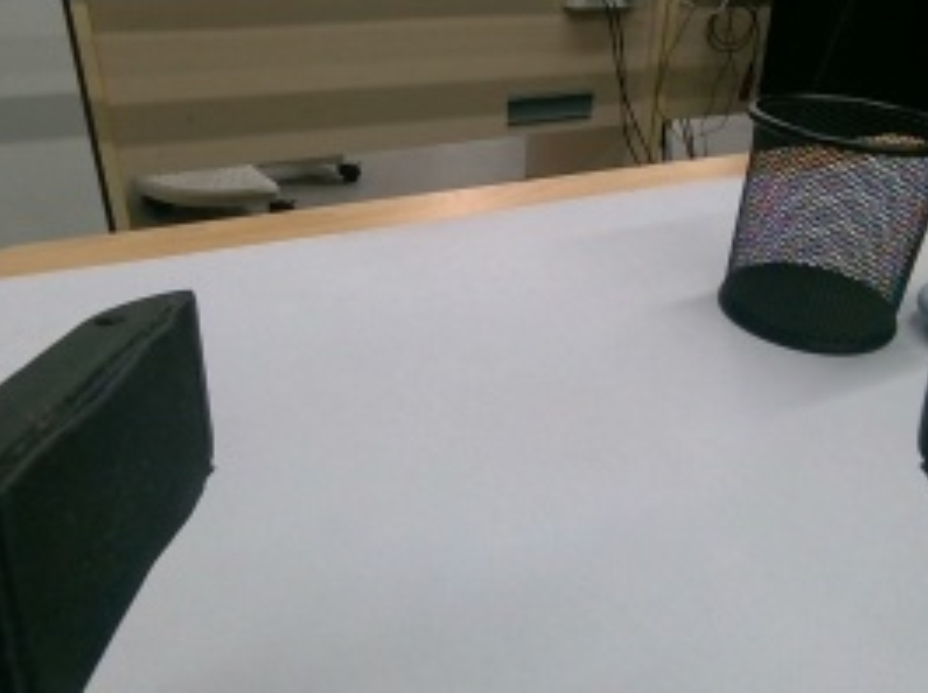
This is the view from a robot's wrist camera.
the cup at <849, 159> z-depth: 303 mm
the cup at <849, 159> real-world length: 125 mm
